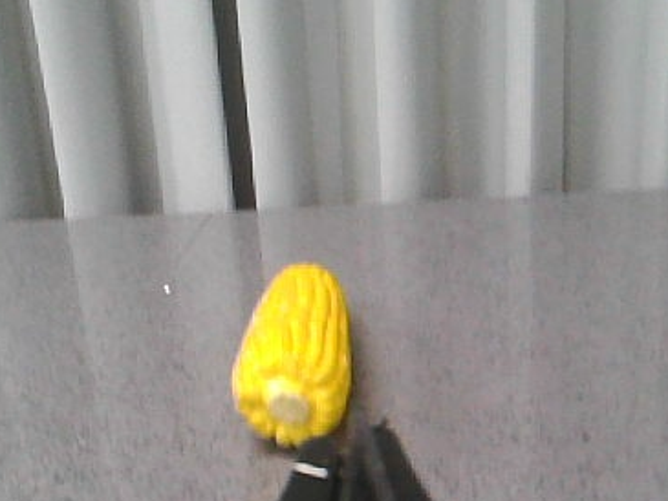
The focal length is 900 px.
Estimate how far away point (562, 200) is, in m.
0.754
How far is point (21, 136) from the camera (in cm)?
81.4
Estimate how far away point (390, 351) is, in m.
0.482
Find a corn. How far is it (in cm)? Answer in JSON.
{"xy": [291, 370], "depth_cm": 37.4}
